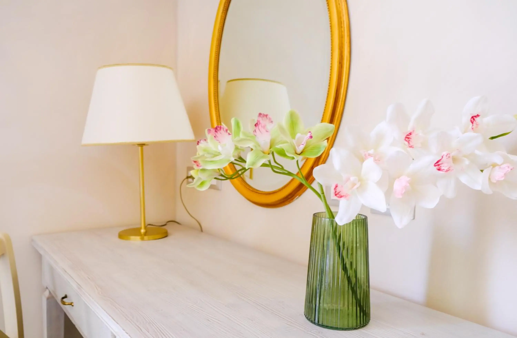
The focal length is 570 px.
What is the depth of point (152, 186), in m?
1.827
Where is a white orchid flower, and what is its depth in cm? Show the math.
Location: (352, 184)
Endpoints: (330, 151), (381, 211)
Apparent size = sqrt((381 - 330)^2 + (211 - 151)^2) = 79 px
Physical size ≈ 12.5 cm
Distance = focal length * physical size / apparent size = 570 * 12.5 / 79 = 90.2 cm
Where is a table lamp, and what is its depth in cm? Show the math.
Location: (136, 119)
Endpoints: (132, 63), (146, 239)
Apparent size = sqrt((146 - 132)^2 + (239 - 63)^2) = 177 px
Physical size ≈ 45.4 cm
Distance = focal length * physical size / apparent size = 570 * 45.4 / 177 = 146.2 cm
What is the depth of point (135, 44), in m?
1.766
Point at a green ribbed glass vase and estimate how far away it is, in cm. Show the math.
Location: (338, 274)
Endpoints: (334, 220), (337, 329)
Apparent size = sqrt((337 - 334)^2 + (329 - 220)^2) = 109 px
Physical size ≈ 19.0 cm
Distance = focal length * physical size / apparent size = 570 * 19.0 / 109 = 99.4 cm
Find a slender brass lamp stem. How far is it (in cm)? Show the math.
Location: (143, 228)
Endpoints: (141, 143), (143, 240)
Apparent size = sqrt((143 - 141)^2 + (240 - 143)^2) = 97 px
Physical size ≈ 26.9 cm
Distance = focal length * physical size / apparent size = 570 * 26.9 / 97 = 158.1 cm
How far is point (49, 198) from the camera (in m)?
1.639
